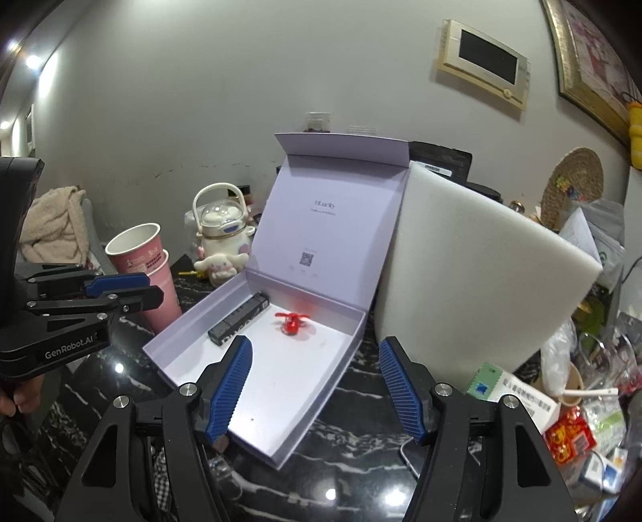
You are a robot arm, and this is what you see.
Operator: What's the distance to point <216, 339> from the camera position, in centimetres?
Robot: around 33.6 cm
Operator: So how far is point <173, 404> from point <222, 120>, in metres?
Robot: around 0.661 m
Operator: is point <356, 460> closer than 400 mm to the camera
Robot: yes
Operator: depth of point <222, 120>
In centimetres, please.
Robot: around 51.6 cm
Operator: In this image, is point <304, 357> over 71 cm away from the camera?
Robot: no
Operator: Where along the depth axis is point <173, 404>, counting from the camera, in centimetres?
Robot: around 6.4 cm
